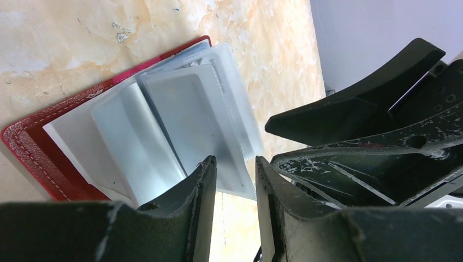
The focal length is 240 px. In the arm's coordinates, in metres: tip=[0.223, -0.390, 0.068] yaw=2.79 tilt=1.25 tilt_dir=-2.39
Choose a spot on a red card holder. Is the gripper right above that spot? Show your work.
Red card holder: at (33, 147)
Where the gripper would land: (235, 161)
Gap right in the picture ≈ -0.089 m
Gap up in the picture ≈ 0.006 m
Picture right, in the arm's axes = (cos(yaw), sin(yaw)) = (cos(2.79), sin(2.79)) = (-0.939, 0.344)
Picture up, in the arm's axes = (-sin(yaw), cos(yaw)) = (-0.344, -0.939)
Move = gap right × picture right + gap up × picture up = -0.089 × (-0.939, 0.344) + 0.006 × (-0.344, -0.939) = (0.082, -0.036) m
Goal = tip + move = (0.223, -0.390) + (0.082, -0.036) = (0.305, -0.426) m
Length of the move = √(0.082² + (-0.036)²) = 0.090 m
Lined up (within 0.02 m)? 0.090 ≥ 0.02, so no
